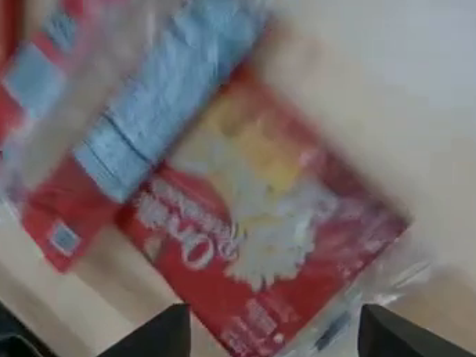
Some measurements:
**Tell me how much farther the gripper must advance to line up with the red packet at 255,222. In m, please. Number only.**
0.114

